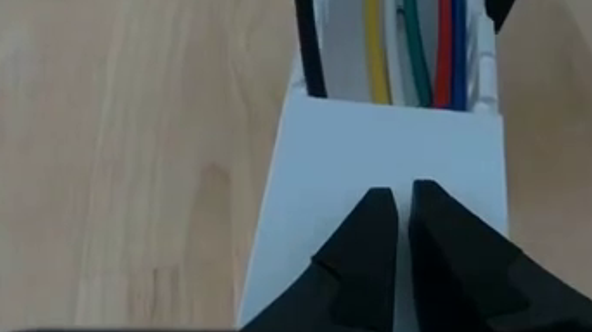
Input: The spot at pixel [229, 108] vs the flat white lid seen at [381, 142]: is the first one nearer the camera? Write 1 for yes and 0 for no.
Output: 0
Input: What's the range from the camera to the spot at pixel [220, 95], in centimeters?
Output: 18.8 cm
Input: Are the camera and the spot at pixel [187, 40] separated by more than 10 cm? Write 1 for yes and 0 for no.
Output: 1
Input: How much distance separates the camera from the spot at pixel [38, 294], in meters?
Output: 0.162 m
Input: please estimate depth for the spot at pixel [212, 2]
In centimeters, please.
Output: 20.9 cm
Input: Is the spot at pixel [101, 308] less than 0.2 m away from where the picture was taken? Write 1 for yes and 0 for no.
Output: 1
